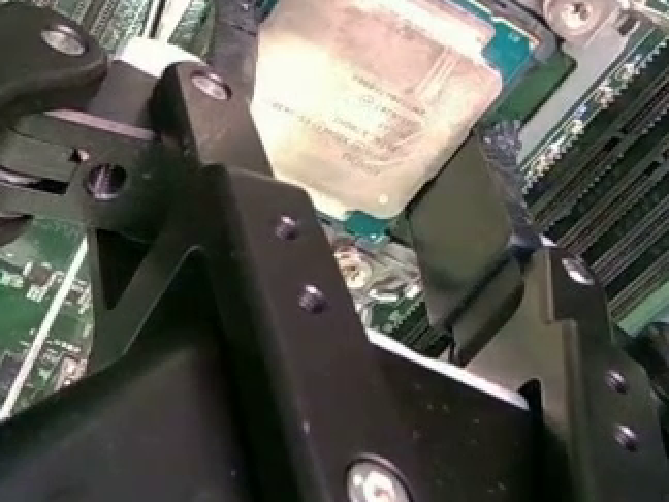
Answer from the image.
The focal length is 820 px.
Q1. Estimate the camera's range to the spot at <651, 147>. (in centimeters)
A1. about 15.9cm

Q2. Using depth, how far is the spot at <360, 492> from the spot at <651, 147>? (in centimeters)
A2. about 11.9cm

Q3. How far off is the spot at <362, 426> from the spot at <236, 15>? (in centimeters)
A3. about 8.1cm

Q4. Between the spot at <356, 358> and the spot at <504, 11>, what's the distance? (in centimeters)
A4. about 8.5cm

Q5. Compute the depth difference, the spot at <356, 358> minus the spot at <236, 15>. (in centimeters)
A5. about -5.3cm

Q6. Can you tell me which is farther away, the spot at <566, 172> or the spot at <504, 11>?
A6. the spot at <566, 172>

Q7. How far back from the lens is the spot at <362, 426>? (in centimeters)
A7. about 6.9cm

